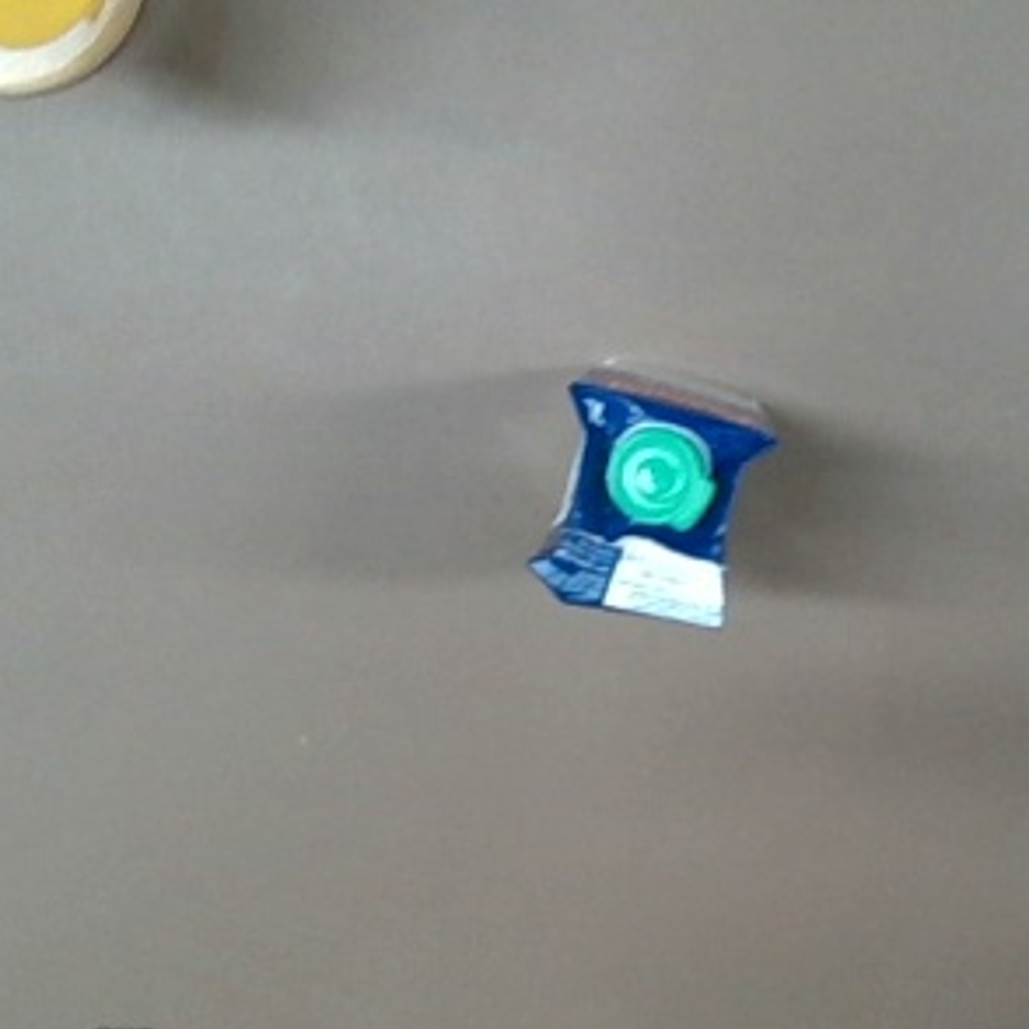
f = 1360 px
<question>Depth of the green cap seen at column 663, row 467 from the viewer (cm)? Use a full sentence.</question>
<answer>Looking through the camera, the green cap seen at column 663, row 467 is about 44.0 centimetres away.</answer>
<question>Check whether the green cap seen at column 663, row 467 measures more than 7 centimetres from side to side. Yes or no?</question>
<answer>no</answer>
